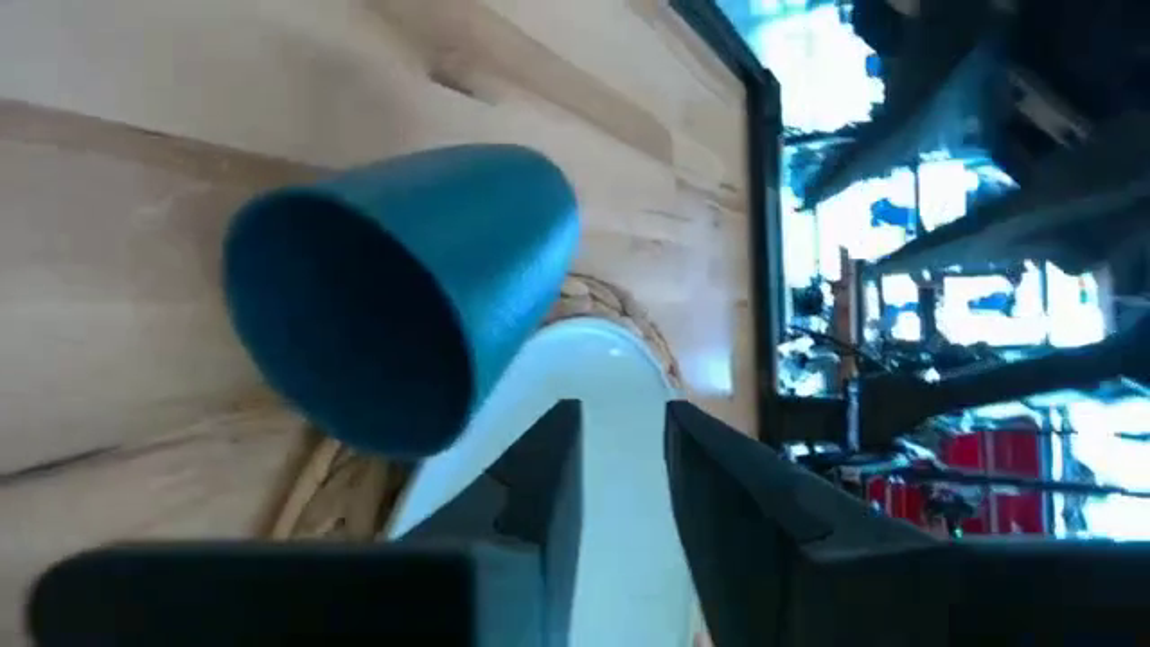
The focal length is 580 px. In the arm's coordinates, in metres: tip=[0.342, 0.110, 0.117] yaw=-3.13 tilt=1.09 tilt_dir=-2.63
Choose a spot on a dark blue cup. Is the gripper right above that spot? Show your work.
Dark blue cup: pixel (385, 335)
Where the gripper would land: (383, 419)
Gap right in the picture: about 0.010 m
Gap up in the picture: about 0.022 m
Picture right, in the arm's axes = (cos(yaw), sin(yaw)) = (cos(-3.13), sin(-3.13)) = (-1.000, -0.012)
Picture up, in the arm's axes = (-sin(yaw), cos(yaw)) = (0.012, -1.000)
Move = gap right * picture right + gap up * picture up = 0.010 * (-1.000, -0.012) + 0.022 * (0.012, -1.000) = (-0.010, -0.022) m
Target = tip + move = (0.342, 0.110) + (-0.010, -0.022) = (0.332, 0.088) m
Distance to move = sqrt((-0.010)^2 + (-0.022)^2) = 0.024 m
Lined up (within 0.02 m)? 0.024 >= 0.02, so no
